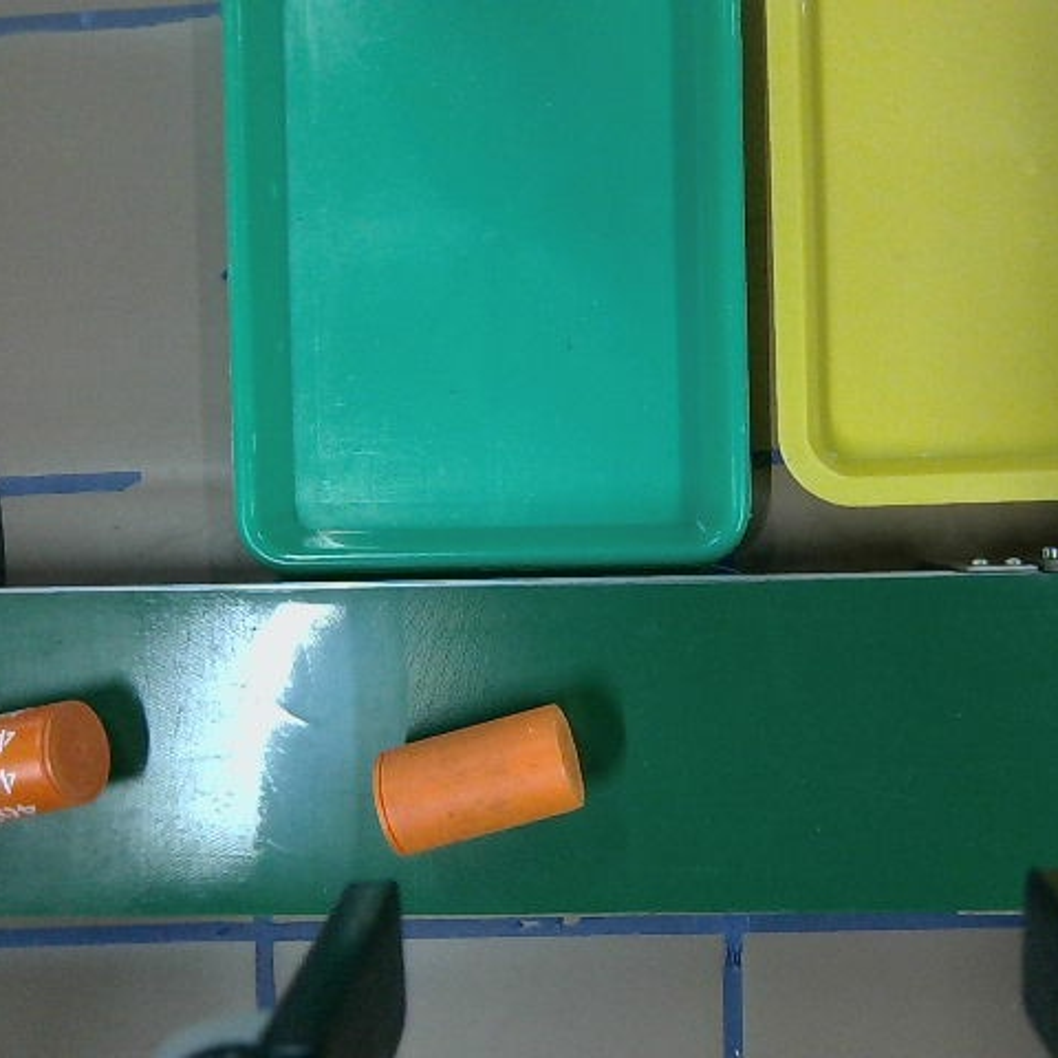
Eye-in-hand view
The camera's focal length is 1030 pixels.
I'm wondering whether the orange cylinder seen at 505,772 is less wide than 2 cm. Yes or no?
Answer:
no
